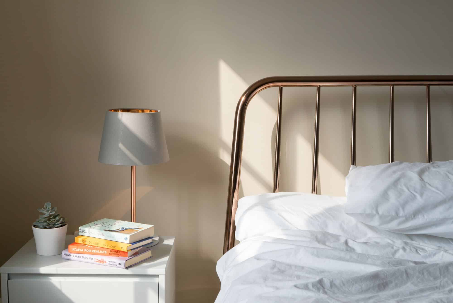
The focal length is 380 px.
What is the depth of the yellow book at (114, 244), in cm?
131.2
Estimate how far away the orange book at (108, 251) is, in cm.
130.9
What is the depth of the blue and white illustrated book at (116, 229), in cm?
134.8
